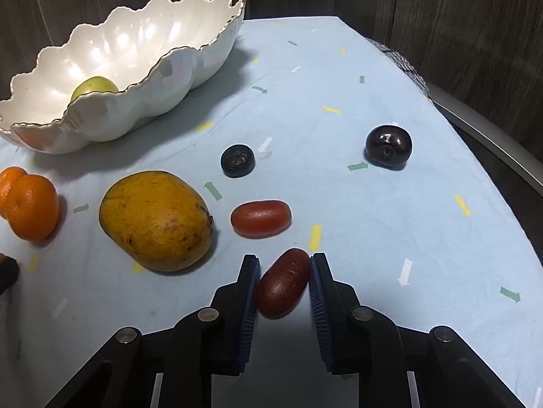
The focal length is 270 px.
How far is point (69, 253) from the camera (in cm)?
13.3
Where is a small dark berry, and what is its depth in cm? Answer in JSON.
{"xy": [238, 160], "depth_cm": 16.3}
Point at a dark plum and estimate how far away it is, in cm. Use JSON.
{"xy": [388, 145], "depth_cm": 15.4}
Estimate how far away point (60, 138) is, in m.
0.140
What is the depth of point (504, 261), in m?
0.115
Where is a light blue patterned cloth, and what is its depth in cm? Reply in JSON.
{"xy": [390, 231], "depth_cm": 13.7}
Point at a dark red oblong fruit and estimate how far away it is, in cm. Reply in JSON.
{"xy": [283, 283], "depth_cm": 10.8}
